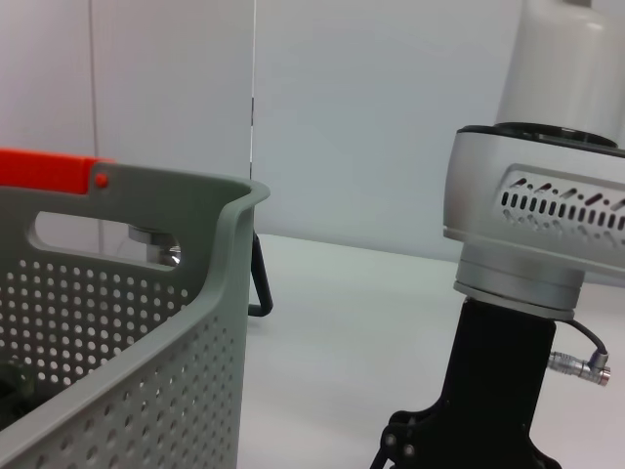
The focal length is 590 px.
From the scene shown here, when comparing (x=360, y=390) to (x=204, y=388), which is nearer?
(x=204, y=388)

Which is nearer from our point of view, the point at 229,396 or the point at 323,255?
the point at 229,396

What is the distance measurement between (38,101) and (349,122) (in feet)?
1.533

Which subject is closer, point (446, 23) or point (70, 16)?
point (70, 16)

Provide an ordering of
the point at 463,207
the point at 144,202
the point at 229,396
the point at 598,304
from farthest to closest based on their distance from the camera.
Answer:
the point at 598,304
the point at 144,202
the point at 229,396
the point at 463,207

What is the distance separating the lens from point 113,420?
0.669ft

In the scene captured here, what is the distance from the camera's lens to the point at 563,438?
44.4 centimetres

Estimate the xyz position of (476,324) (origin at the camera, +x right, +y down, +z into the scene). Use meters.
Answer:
(0.080, 0.041, 0.282)

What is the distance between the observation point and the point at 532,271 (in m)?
0.265

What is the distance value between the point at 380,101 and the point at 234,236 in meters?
0.630

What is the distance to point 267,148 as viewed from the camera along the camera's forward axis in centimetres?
92.5

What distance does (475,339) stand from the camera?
282 millimetres

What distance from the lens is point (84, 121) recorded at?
566 millimetres

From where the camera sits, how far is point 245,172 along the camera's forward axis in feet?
3.096

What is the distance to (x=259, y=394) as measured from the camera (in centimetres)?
47.8

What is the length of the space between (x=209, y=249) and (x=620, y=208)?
0.705 feet

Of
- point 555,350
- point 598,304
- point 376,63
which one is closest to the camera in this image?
point 555,350

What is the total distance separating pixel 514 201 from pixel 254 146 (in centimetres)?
70.8

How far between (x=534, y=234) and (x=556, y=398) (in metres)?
0.301

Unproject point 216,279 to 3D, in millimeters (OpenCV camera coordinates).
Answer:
(-39, 18, 260)

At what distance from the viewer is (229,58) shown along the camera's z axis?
907 millimetres

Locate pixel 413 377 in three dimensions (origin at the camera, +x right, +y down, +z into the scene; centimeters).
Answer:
(9.4, 12.1, 51.8)

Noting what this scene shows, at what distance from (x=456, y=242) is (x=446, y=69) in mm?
241
